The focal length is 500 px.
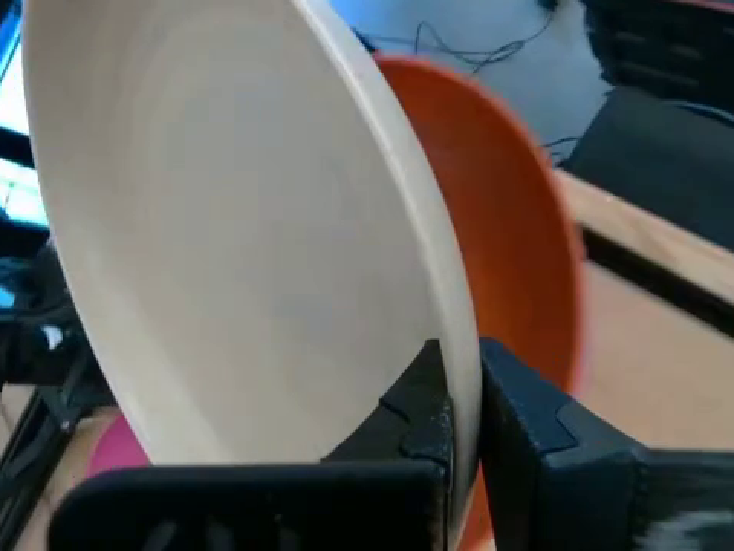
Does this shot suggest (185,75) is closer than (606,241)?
Yes

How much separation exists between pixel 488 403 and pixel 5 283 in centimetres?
70.9

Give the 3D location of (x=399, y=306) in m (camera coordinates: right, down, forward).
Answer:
(0.008, 0.007, 0.117)

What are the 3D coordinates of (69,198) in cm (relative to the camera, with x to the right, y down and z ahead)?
(-10.5, -2.8, 18.7)

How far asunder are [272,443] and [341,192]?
0.089 metres

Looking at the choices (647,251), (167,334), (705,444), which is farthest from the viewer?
(647,251)

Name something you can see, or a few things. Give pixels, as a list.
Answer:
- terracotta plate [529,244]

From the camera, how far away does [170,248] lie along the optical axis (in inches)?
7.10

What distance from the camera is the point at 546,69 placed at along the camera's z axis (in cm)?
121.3

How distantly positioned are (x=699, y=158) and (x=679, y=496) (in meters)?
0.684

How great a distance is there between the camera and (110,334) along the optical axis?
19.2 centimetres

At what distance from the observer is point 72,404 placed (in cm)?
55.4

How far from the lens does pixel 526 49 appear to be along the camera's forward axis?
1.252 meters

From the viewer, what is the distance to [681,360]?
26.9cm

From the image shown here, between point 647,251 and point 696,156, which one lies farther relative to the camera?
point 696,156

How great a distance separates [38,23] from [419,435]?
16.7cm

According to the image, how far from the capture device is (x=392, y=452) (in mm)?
61

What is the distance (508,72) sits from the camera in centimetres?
127.0
